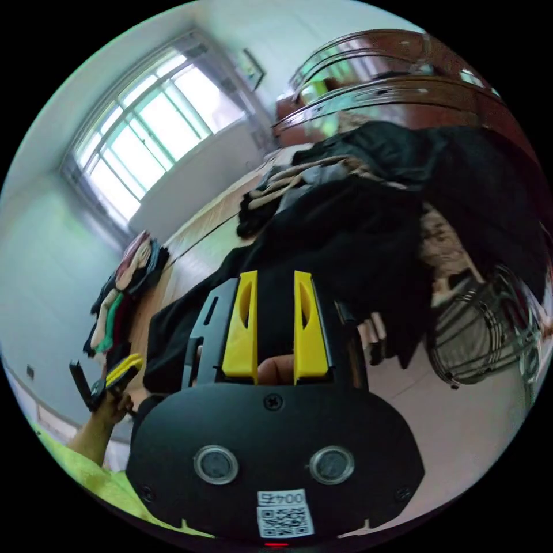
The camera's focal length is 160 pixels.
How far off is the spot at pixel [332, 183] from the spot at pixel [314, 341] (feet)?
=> 1.1
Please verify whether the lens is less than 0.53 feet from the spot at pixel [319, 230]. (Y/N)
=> N.
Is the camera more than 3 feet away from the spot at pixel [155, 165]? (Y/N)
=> Y.
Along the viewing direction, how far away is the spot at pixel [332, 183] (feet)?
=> 0.9
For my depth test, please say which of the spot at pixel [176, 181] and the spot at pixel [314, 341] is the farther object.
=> spot at pixel [176, 181]
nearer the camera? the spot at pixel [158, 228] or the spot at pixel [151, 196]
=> spot at pixel [151, 196]
